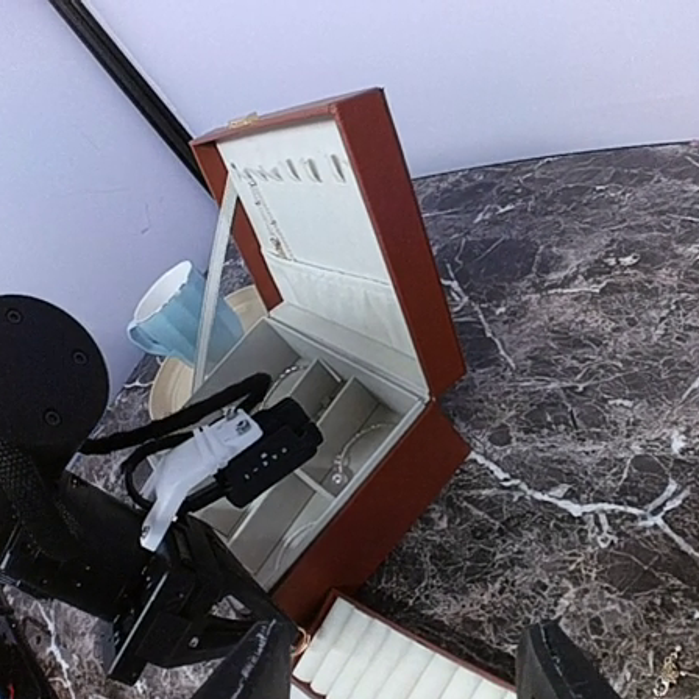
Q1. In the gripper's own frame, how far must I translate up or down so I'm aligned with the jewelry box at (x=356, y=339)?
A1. Down: 5.2 centimeters.

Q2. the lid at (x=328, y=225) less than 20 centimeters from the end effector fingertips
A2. No.

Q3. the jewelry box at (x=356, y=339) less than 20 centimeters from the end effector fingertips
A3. No.

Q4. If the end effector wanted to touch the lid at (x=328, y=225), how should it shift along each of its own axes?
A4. Left: 4.8 centimeters, then up: 3.2 centimeters, then forward: 27.2 centimeters.

